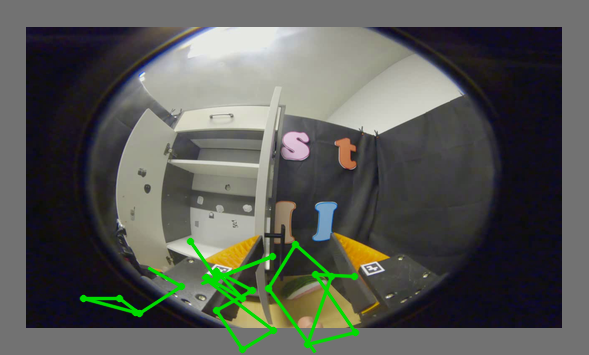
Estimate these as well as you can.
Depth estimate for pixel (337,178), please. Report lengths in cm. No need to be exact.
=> 86
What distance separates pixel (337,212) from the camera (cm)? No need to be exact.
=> 85
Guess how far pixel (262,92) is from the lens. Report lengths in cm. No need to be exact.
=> 138
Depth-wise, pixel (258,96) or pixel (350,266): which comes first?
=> pixel (350,266)
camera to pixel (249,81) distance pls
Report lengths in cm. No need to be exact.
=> 116
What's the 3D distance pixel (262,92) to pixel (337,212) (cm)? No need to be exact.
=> 181
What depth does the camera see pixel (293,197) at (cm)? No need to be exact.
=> 81
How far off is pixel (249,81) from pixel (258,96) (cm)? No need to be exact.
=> 33
